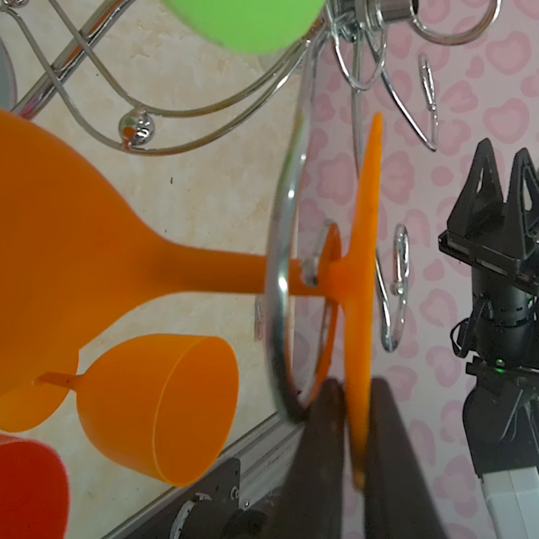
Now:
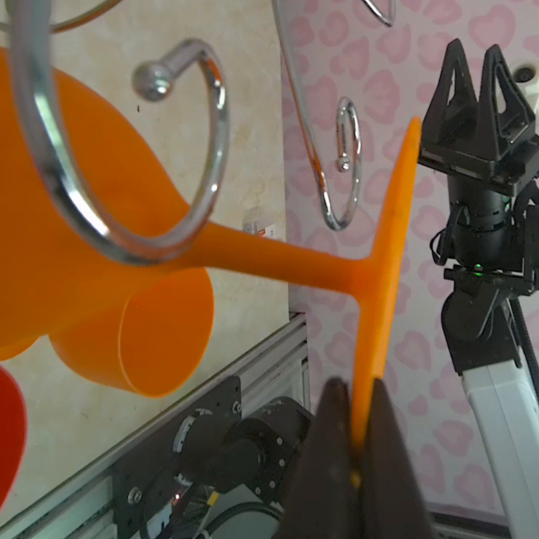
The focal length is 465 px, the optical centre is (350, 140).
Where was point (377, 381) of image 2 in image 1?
on the gripper
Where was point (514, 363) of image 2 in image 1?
[536, 470]
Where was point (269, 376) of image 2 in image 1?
[268, 460]
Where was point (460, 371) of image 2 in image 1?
[480, 473]
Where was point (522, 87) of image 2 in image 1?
out of view
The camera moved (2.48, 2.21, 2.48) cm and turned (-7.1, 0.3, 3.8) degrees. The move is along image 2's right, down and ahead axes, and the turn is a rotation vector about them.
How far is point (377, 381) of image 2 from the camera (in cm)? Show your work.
Same point in image 1: it moves with the camera, so can't triangulate
Depth by eye ≈ 8.7 cm
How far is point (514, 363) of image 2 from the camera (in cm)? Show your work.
Same point in image 1: (536, 470)
Lens distortion: small, but non-square pixels can throw off triangulation
Depth by eye ≈ 39.7 cm
